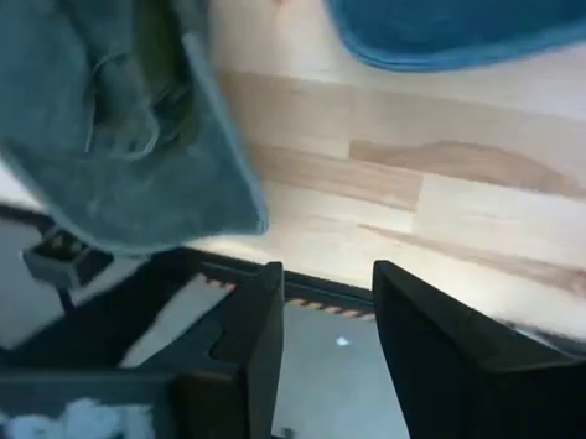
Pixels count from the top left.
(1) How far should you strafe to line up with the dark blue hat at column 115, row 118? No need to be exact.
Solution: left: 13 centimetres
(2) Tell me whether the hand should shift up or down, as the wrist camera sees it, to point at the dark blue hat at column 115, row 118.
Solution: up
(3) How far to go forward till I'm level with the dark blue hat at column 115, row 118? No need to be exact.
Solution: 16 centimetres
